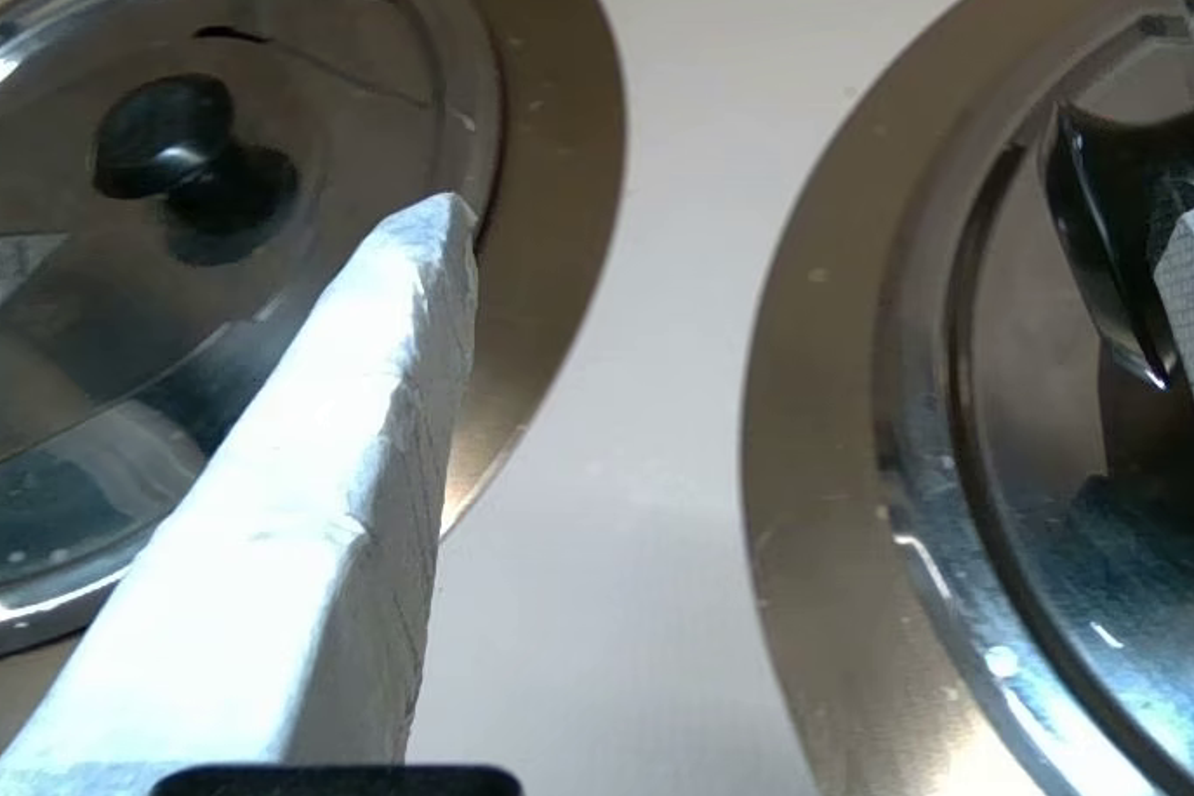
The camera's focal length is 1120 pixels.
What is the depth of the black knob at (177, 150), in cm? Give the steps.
True size ~ 5.5 cm
Edges: (117, 101), (273, 227)
Apparent size = sqrt((273 - 117)**2 + (227 - 101)**2) = 201 px
Distance = focal length * true size / apparent size = 1120 * 5.5 / 201 = 30.6 cm
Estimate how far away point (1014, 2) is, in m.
0.281
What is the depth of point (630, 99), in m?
0.293
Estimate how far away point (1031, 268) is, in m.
0.237
